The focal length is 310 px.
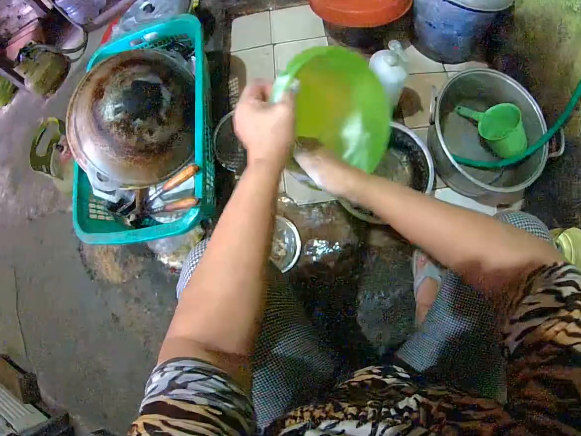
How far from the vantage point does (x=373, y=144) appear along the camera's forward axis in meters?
0.510

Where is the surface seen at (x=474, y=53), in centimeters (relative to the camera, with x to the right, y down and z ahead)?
(57.0, -49.9, 72.4)

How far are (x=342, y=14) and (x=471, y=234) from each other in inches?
30.51

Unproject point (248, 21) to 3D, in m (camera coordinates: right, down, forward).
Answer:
(-0.175, -0.749, 0.996)

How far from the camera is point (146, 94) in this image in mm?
611

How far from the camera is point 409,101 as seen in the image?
878 mm

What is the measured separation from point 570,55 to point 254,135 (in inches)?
31.93

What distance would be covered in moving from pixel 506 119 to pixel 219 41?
1.021 m

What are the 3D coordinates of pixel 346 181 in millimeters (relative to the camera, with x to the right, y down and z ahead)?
(71, -46, 384)

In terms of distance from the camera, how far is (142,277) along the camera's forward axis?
0.922 meters

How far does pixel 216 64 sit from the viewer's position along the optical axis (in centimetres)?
100.9

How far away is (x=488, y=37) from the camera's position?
64.1 cm

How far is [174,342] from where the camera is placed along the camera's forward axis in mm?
306

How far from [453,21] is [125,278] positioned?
130.9 centimetres

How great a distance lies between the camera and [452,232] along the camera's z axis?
328 millimetres

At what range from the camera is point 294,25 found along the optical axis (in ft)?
3.209

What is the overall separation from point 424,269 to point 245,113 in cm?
57.5
